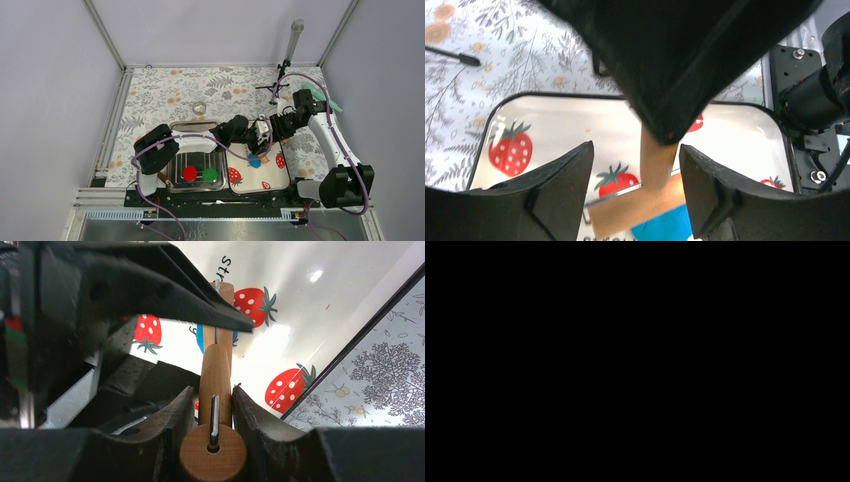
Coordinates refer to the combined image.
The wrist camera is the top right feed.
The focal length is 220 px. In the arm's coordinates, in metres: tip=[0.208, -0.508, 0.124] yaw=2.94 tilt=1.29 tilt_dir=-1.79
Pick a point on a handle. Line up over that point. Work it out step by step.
Handle: at (657, 158)
Where the gripper would land: (635, 150)
Offset right in the picture ≈ 0.012 m
Offset up in the picture ≈ -0.012 m
Picture right, in the arm's axes = (cos(yaw), sin(yaw)) = (cos(2.94), sin(2.94)) = (-0.980, 0.200)
Picture up, in the arm's axes = (-sin(yaw), cos(yaw)) = (-0.200, -0.980)
Move = offset right * picture right + offset up * picture up = 0.012 * (-0.980, 0.200) + (-0.012) * (-0.200, -0.980) = (-0.009, 0.014) m
Goal = tip + move = (0.208, -0.508) + (-0.009, 0.014) = (0.199, -0.494) m
Length of the move = sqrt((-0.009)^2 + 0.014^2) = 0.017 m
Lined up already (within 0.02 m)? 0.017 < 0.02, so yes
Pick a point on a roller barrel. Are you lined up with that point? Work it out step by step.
Roller barrel: at (635, 209)
Where the gripper would land: (635, 150)
Offset right in the picture ≈ 0.001 m
Offset up in the picture ≈ -0.038 m
Picture right, in the arm's axes = (cos(yaw), sin(yaw)) = (cos(2.94), sin(2.94)) = (-0.980, 0.200)
Picture up, in the arm's axes = (-sin(yaw), cos(yaw)) = (-0.200, -0.980)
Move = offset right * picture right + offset up * picture up = 0.001 * (-0.980, 0.200) + (-0.038) * (-0.200, -0.980) = (0.007, 0.037) m
Goal = tip + move = (0.208, -0.508) + (0.007, 0.037) = (0.215, -0.471) m
Length of the move = sqrt(0.007^2 + 0.037^2) = 0.038 m
Lined up (within 0.02 m)? 0.038 >= 0.02, so no
